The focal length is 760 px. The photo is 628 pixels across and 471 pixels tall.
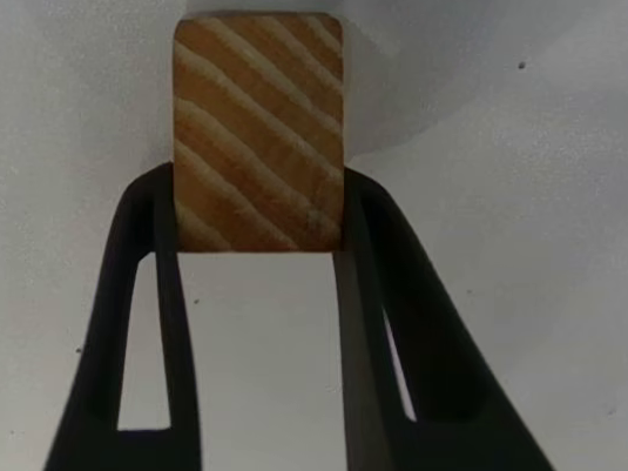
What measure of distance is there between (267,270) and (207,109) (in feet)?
0.191

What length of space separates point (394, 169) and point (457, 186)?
0.012 meters

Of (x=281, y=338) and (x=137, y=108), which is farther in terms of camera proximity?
(x=281, y=338)

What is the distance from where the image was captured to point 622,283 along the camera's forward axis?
15.5 centimetres

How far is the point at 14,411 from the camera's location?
0.208m

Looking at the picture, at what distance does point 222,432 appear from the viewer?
209 millimetres

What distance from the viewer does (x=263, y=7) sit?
0.354 feet

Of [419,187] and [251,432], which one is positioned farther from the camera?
[251,432]

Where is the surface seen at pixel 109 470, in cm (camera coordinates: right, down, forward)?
(-2.1, 2.4, 7.4)

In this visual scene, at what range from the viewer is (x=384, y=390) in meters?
0.085

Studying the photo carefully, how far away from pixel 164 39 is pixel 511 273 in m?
0.081

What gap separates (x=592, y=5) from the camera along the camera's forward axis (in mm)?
111

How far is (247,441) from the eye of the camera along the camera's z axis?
0.211m

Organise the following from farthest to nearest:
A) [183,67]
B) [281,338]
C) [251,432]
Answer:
[251,432]
[281,338]
[183,67]

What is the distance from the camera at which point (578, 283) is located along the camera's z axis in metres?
0.156

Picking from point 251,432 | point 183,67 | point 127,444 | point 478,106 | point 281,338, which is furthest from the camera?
point 251,432

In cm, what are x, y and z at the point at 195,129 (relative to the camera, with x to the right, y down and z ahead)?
(-1.7, -1.5, 10.5)

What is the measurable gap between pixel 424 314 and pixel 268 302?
2.75 inches

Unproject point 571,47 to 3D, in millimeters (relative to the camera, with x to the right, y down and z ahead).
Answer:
(37, -28, 117)

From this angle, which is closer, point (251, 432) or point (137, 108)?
point (137, 108)

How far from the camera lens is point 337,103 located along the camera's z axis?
10.6 cm

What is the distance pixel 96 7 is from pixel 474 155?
0.067 meters

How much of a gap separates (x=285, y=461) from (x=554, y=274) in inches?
4.03
